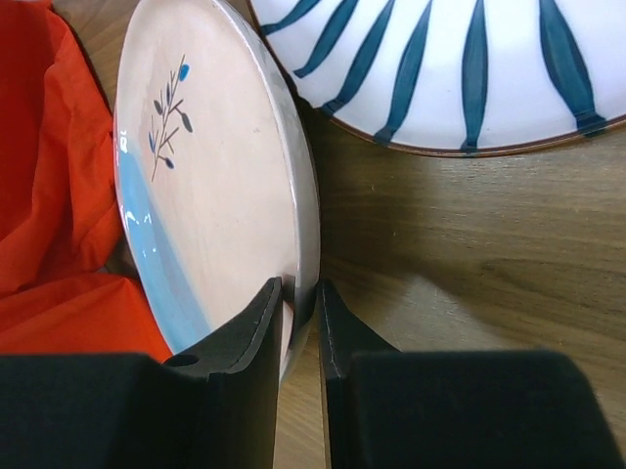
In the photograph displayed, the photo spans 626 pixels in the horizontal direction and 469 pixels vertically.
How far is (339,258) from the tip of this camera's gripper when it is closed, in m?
0.038

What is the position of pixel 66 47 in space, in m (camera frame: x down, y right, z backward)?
(-0.163, -0.215, -0.327)

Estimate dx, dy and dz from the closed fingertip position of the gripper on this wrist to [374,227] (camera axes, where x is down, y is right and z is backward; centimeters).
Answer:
(-2.4, 3.1, -1.7)

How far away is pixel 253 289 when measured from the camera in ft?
0.639

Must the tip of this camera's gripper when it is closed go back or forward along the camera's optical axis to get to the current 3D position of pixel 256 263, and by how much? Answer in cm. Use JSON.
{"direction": "forward", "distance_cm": 4.0}

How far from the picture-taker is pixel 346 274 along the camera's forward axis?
0.593 feet

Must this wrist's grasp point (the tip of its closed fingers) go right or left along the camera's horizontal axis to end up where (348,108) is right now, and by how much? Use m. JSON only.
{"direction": "right", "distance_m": 0.019}

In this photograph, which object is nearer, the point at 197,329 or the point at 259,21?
the point at 259,21

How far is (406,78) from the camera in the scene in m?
0.134

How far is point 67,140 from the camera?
0.333 metres

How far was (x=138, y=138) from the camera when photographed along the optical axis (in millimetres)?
265

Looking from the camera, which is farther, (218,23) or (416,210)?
(218,23)

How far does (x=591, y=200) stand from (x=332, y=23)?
11.1 cm

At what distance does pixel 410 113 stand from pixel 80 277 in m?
0.294

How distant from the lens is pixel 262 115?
0.165 meters

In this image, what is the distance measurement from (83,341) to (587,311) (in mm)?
324

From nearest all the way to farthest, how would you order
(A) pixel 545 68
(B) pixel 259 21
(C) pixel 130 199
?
(A) pixel 545 68 < (B) pixel 259 21 < (C) pixel 130 199

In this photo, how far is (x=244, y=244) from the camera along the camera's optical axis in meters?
0.195

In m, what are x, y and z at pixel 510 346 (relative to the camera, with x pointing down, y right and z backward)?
(0.040, 0.070, -0.137)

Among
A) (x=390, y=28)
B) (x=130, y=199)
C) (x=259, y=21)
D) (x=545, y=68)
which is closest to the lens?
(x=545, y=68)

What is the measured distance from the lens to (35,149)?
332mm

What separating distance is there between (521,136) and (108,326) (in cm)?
31.2

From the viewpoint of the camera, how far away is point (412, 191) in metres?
0.151

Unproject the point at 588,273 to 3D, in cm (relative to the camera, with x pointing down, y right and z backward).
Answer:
(1.1, 8.4, -11.7)

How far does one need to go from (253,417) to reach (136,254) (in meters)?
0.241

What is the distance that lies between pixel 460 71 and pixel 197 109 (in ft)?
0.450

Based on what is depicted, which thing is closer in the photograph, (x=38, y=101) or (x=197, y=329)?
(x=197, y=329)
